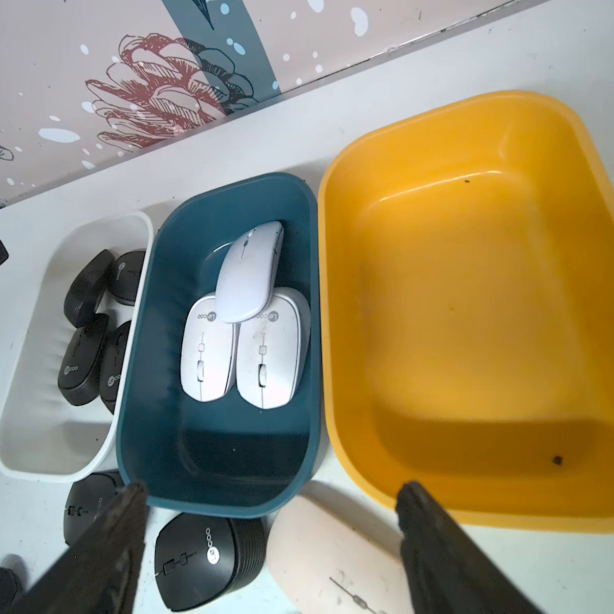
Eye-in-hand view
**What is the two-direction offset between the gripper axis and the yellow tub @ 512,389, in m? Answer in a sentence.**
The sideways and vertical offset from the gripper's axis to the yellow tub @ 512,389 is 0.157 m right and 0.061 m down.

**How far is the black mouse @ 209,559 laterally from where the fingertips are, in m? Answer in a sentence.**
The horizontal offset in the image from the tool tip to the black mouse @ 209,559 is 0.046 m left.

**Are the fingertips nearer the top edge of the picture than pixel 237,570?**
Yes.

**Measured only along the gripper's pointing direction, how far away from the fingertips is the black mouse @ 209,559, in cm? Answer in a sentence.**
Looking down the gripper's axis, the fingertips are behind the black mouse @ 209,559 by 7.8 cm.

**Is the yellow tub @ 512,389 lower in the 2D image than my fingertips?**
No.

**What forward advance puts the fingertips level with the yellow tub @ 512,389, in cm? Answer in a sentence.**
The forward distance from the fingertips along the tool axis to the yellow tub @ 512,389 is 11.8 cm.

